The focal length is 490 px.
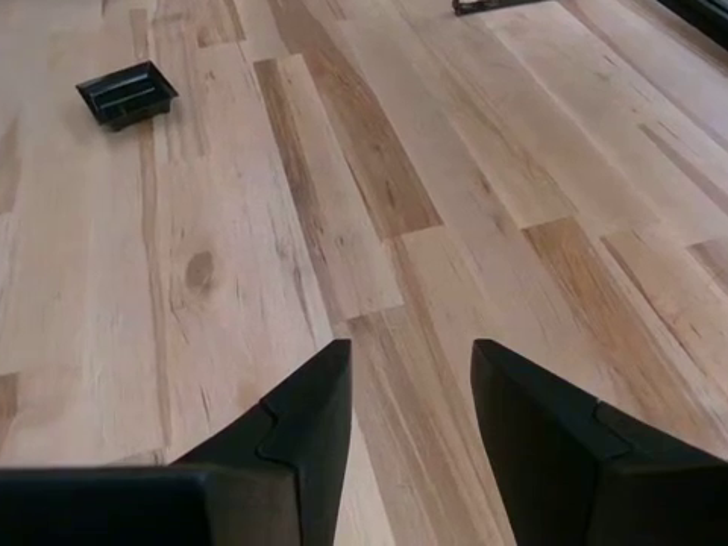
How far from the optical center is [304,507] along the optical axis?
0.062 metres

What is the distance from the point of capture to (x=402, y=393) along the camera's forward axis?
24.7 cm

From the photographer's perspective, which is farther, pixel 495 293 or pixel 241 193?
pixel 241 193

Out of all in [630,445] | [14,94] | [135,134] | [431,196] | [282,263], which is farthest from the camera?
[14,94]

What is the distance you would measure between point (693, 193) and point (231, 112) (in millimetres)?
341

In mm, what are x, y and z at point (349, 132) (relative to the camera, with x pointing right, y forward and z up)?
(-10, 370, 106)

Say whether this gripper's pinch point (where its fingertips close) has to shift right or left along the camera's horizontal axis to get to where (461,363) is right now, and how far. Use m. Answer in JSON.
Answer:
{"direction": "right", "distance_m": 0.039}

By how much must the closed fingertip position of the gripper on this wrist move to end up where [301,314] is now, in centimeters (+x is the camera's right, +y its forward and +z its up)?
(-4.8, 16.8, -0.5)

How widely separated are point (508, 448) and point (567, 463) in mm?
20

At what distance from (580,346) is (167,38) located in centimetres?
44.2

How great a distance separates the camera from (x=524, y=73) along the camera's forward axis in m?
0.412

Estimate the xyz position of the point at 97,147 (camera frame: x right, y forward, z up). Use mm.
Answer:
(-199, 368, 93)

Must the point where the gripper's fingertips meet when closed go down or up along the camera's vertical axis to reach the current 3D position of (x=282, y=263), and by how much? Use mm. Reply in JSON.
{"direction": "up", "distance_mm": 24}

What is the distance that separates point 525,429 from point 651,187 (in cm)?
31.5

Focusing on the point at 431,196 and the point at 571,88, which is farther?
the point at 571,88

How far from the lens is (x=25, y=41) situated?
46.1 cm

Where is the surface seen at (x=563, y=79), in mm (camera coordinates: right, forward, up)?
(167, 405, 162)

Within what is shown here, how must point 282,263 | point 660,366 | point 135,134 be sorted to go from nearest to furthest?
point 660,366, point 282,263, point 135,134

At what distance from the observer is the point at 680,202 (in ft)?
1.049

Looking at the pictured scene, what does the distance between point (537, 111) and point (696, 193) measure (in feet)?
0.419

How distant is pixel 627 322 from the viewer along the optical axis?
0.268 metres

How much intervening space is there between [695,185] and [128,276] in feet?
1.227

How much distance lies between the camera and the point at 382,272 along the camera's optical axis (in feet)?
0.961

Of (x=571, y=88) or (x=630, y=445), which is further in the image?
(x=571, y=88)

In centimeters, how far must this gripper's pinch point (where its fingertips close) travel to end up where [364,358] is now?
15.3

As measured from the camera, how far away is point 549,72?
16.26 inches

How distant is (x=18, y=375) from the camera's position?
259 millimetres
